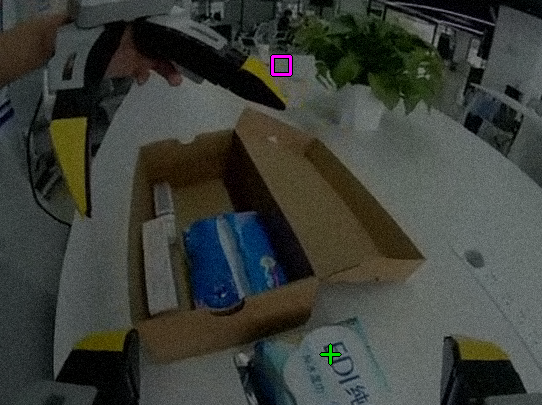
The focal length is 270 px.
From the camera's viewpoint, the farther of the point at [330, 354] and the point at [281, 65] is the point at [281, 65].
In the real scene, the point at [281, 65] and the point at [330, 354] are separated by 137.1 centimetres, point to point.
